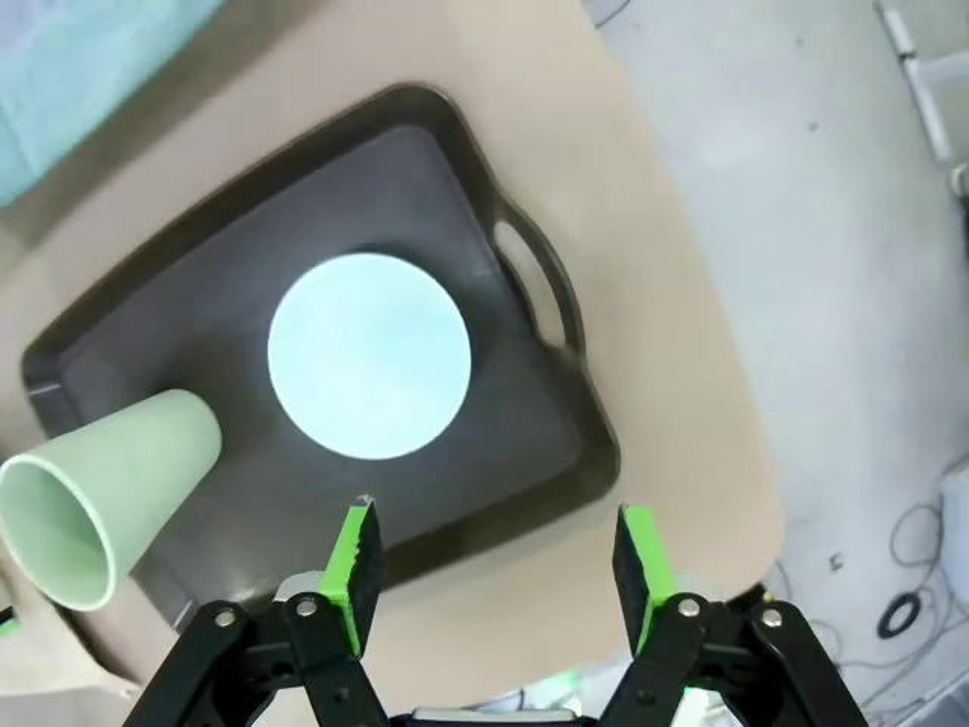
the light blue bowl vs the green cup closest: The green cup.
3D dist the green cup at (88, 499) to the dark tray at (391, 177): 9.9 inches.
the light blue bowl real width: 4.5 inches.
